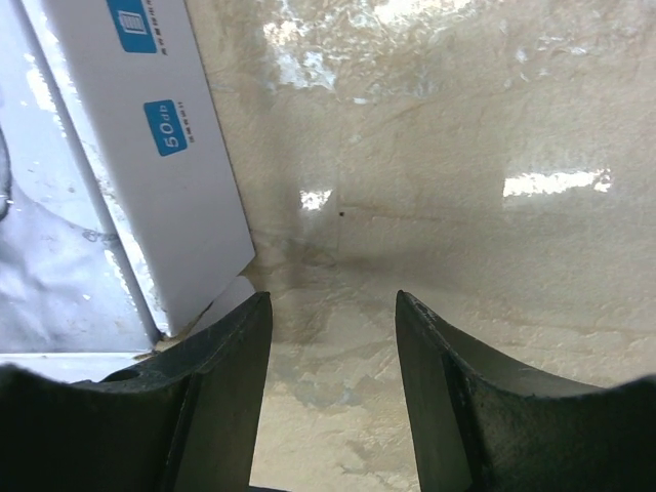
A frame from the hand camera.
Looking through the camera, the point at (320, 368) is about 0.194m away.
The range from the camera to the point at (438, 319) is 0.112m.
Along the camera's viewing axis, the point at (130, 278) is 0.114m out.
